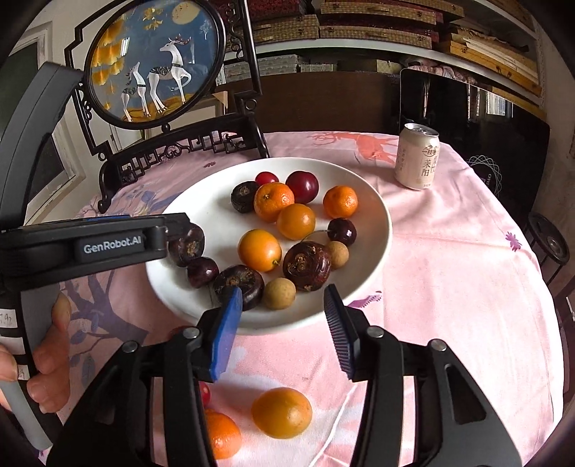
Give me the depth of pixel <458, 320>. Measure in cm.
Approximately 13.7 cm
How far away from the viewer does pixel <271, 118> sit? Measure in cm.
Approximately 100.4 cm
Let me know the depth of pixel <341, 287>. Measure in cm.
Approximately 16.2 cm
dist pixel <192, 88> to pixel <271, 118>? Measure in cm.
Approximately 75.0 cm
